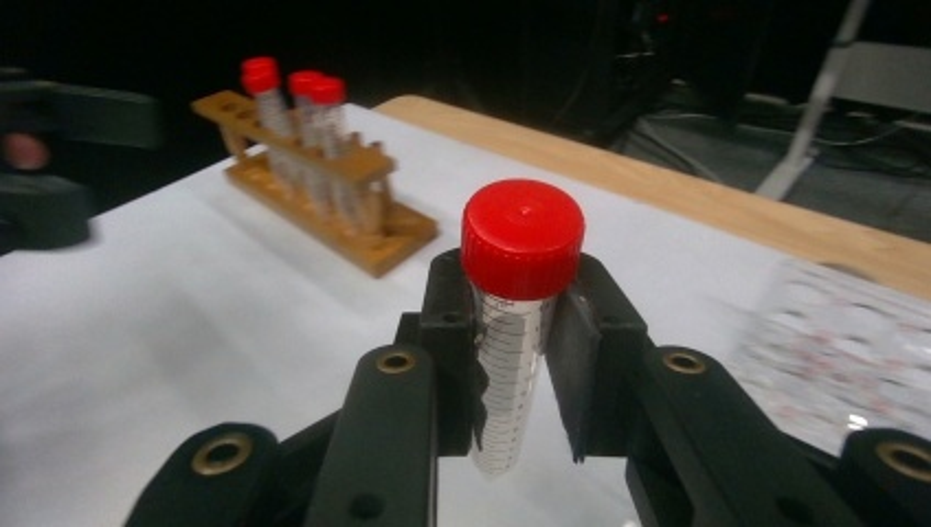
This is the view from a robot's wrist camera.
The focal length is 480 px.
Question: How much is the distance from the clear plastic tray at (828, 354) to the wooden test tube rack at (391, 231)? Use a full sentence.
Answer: The segment joining the clear plastic tray at (828, 354) and the wooden test tube rack at (391, 231) has a length of 11.0in.

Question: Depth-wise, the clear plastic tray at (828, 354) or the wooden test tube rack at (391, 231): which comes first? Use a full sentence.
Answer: In the comparison between the clear plastic tray at (828, 354) and the wooden test tube rack at (391, 231), the closer to the camera is the clear plastic tray.

